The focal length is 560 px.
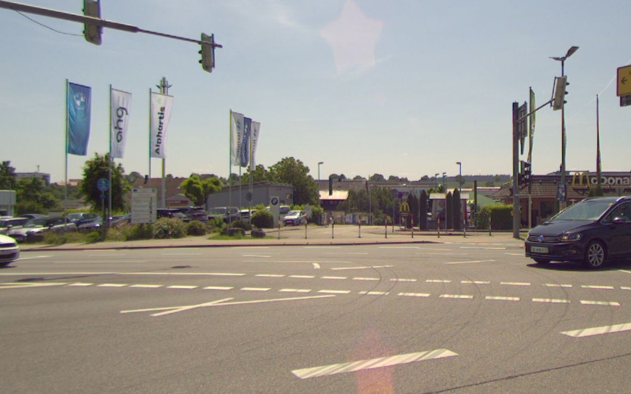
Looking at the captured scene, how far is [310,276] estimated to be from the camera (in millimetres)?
10076

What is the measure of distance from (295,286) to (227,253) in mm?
8257

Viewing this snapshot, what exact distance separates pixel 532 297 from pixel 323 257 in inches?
288

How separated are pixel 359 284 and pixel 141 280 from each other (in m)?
3.77

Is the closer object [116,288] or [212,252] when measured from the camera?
[116,288]

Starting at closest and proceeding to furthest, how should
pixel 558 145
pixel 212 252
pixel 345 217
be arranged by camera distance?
pixel 212 252 < pixel 558 145 < pixel 345 217

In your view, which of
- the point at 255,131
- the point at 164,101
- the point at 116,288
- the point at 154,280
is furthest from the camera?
the point at 255,131

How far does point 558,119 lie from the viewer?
26395 mm

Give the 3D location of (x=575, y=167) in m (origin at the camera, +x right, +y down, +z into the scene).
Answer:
(21.88, -2.34, 45.18)

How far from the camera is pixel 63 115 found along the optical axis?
30510 mm

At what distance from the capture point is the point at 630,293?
775 cm

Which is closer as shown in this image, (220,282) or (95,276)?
(220,282)

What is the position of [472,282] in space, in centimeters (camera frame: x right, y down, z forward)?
(258, 136, 904)

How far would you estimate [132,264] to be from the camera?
1378cm

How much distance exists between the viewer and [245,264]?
12.5m

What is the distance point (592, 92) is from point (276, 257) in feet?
105

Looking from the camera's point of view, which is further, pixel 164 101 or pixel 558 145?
pixel 164 101

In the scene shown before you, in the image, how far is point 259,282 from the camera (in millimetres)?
9599

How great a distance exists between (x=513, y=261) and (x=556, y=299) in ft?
16.2

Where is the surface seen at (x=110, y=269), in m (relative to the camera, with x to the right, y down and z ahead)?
(-4.13, 1.42, 12.12)

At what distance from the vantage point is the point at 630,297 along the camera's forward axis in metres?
7.46

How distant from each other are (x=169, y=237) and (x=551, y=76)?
18.5 meters

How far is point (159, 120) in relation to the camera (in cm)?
3399
